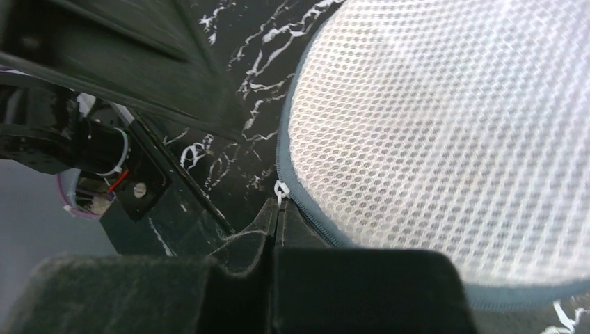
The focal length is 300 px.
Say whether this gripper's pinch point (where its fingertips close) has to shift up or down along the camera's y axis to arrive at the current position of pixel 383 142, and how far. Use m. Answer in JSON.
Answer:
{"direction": "up", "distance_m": 0.030}

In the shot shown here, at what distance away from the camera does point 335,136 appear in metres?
0.14

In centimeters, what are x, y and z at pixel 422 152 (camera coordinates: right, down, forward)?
(5.4, -0.8, 12.9)

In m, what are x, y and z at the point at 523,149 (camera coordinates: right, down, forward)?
(0.085, -0.008, 0.111)

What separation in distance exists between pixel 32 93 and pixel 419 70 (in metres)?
0.34

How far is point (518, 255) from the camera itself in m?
0.10

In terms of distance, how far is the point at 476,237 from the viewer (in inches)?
4.16

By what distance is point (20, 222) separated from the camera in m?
0.46

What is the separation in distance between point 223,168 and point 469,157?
260 millimetres

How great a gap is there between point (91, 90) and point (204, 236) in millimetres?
249

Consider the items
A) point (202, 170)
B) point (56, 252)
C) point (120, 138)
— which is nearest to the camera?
point (202, 170)

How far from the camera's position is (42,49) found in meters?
0.09

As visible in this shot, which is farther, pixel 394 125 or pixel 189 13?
pixel 394 125

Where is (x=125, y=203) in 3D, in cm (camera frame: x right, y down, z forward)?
(-21.4, 4.2, 37.7)

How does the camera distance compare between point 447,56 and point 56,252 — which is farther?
point 56,252

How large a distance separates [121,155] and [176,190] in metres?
0.09

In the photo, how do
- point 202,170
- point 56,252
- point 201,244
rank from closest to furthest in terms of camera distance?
point 201,244
point 202,170
point 56,252

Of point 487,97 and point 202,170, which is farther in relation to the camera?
point 202,170

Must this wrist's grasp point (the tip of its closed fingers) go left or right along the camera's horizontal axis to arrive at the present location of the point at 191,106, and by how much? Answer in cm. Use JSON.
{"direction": "left", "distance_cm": 3.1}

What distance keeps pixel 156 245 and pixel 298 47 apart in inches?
10.84

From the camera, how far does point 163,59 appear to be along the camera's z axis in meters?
0.11

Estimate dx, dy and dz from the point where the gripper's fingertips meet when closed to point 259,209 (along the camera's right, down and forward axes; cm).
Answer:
(-2.9, 2.2, 15.4)

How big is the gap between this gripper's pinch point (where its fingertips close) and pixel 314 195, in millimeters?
24

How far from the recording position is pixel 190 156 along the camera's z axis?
356 mm

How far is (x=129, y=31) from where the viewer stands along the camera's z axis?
10.1 centimetres

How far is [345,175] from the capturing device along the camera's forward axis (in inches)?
5.25

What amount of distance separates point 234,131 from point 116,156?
12.65 inches
